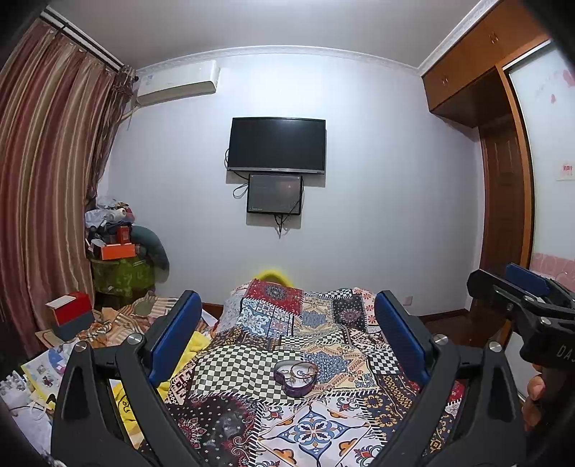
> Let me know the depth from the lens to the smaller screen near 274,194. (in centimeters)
~158.5 centimeters.
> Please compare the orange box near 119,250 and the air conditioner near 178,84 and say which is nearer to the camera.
The orange box.
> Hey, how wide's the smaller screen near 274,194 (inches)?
~15.2 inches.
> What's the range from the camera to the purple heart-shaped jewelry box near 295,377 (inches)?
~16.3 inches.
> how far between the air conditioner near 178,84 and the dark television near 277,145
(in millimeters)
~1114 millimeters.
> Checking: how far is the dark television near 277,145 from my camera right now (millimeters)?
~1562 millimeters.
